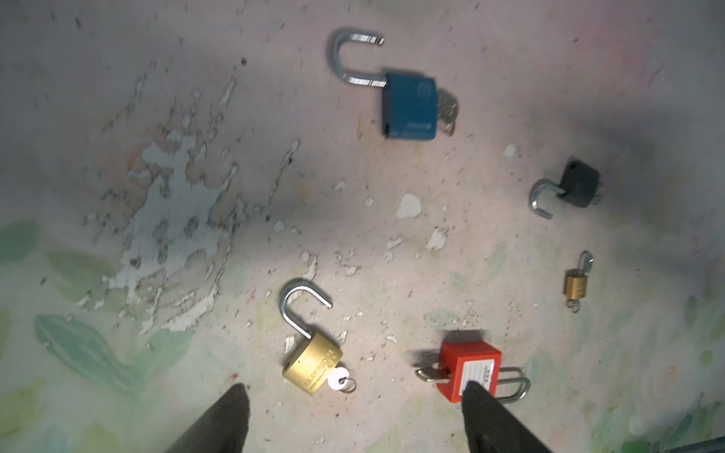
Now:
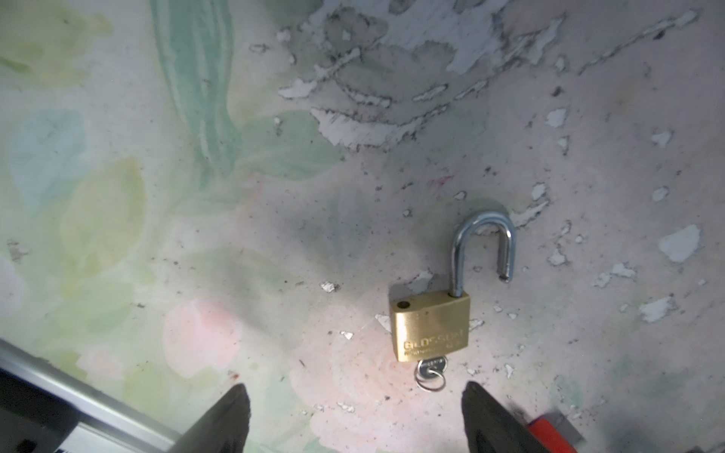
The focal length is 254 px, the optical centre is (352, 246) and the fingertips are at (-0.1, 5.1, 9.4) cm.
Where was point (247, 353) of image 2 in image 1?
out of view
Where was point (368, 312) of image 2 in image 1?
[277, 382]
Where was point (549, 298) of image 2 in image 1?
[370, 289]
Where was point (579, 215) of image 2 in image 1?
[338, 245]
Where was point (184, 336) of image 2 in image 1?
out of view
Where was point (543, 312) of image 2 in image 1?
[374, 297]
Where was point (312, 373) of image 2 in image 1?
[279, 440]
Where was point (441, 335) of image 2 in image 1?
[320, 363]
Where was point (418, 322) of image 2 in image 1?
[302, 366]
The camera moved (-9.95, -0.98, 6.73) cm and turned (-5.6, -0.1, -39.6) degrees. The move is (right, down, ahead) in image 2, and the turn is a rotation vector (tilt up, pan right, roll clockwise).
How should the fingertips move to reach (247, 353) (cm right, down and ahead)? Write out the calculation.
Match in image 1: out of view, so can't triangulate
Estimated depth ≈ 12.1 cm
Right of the camera ≈ -5.0 cm
Down from the camera ≈ 4.7 cm
From the fingertips = (right, down, depth) - fingertips = (-5.0, 4.7, 12.1) - (-0.1, 5.1, 9.4) = (-4.9, -0.4, 2.7) cm
Would the fingertips close on that exact spot? no
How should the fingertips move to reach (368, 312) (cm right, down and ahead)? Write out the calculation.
Match in image 1: (277, 382)
Lens distortion: small
With the camera's turn undone = (277, 382) rotated by (5.6, 0.1, 39.6) degrees = (221, 279)
Parallax in x = 221 - 368 = -147 px
Pixels from centre = 221 - 352 = -131 px
Depth = (focal length · move right - pixels from centre · move ahead) / parallax = (254 · (-9.95) - (-131) · 6.73) / (-147) = (-2527.3 - (-881.63)) / (-147) = -1645.67 / (-147) = 11.2 cm
Right of the camera ≈ 0.7 cm
Down from the camera ≈ 2.7 cm
From the fingertips = (right, down, depth) - fingertips = (0.7, 2.7, 11.2) - (-0.1, 5.1, 9.4) = (0.8, -2.4, 1.8) cm
Would the fingertips close on that exact spot? no
